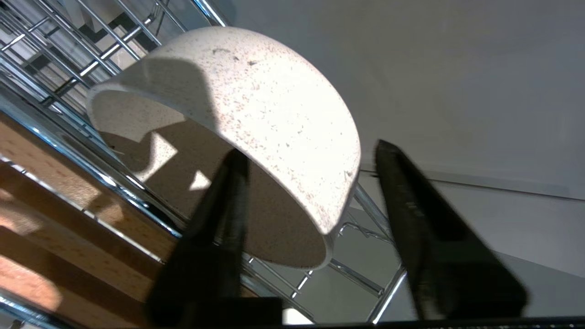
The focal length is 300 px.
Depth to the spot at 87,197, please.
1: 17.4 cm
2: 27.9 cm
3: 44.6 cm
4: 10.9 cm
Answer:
4
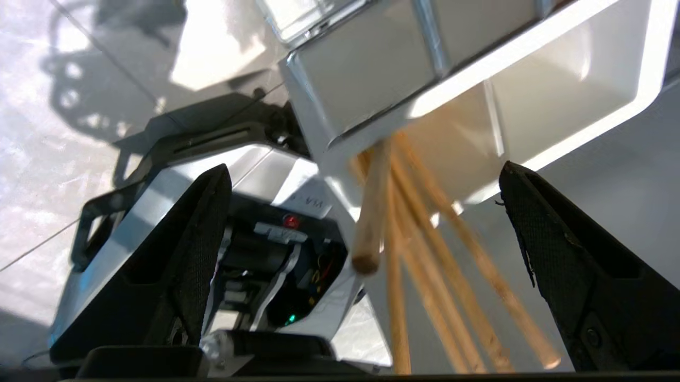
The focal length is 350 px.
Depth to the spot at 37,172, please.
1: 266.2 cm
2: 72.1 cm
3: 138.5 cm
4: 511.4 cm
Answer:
2
